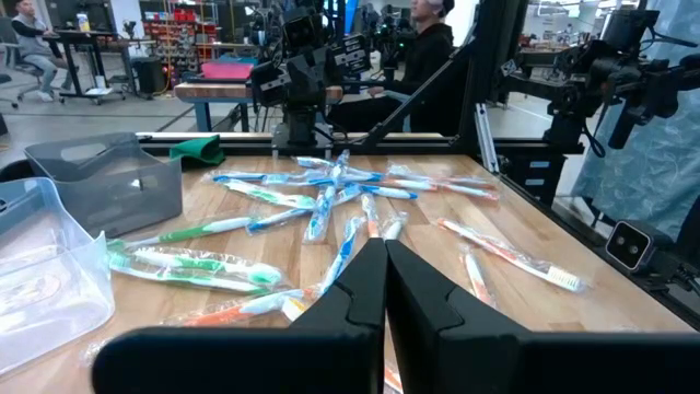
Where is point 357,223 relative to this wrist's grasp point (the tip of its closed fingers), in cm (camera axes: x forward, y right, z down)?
(36.2, -0.4, 1.3)

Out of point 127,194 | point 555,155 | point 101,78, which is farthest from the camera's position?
point 101,78

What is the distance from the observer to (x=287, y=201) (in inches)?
20.65

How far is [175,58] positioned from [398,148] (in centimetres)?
468.4

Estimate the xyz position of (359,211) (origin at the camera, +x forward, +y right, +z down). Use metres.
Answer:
(0.509, 0.010, 0.017)

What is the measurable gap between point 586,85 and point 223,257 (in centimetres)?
70.6

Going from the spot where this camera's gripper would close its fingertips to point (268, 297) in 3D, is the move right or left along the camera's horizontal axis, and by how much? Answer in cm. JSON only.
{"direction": "left", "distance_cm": 8.9}

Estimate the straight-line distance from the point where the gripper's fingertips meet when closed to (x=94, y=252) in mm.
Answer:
281

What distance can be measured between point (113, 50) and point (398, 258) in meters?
5.57

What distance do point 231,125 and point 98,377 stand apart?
2.67 metres

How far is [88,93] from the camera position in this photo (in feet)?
15.01

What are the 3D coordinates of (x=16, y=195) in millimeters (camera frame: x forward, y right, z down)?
(377, -361, -5)

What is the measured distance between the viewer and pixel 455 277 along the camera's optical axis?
0.38m

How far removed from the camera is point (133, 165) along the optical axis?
1.945 feet

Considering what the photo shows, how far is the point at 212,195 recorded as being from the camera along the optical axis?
55.0cm

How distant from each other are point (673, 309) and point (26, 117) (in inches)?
219.51

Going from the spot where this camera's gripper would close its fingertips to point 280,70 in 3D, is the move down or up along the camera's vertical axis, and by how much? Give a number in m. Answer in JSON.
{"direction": "up", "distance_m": 0.220}

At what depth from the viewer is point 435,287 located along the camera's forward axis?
0.242ft

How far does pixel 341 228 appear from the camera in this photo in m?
0.47

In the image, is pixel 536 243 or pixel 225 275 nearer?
pixel 225 275

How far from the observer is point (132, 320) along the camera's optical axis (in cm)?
31.0

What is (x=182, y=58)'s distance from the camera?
4.47m

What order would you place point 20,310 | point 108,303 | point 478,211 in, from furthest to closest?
point 478,211 > point 108,303 > point 20,310

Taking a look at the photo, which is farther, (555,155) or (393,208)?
(555,155)

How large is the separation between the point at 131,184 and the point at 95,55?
524.0 cm

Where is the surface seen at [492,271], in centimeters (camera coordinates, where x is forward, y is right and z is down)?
(38.8, 15.4, 7.9)

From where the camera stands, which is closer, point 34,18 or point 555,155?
point 555,155
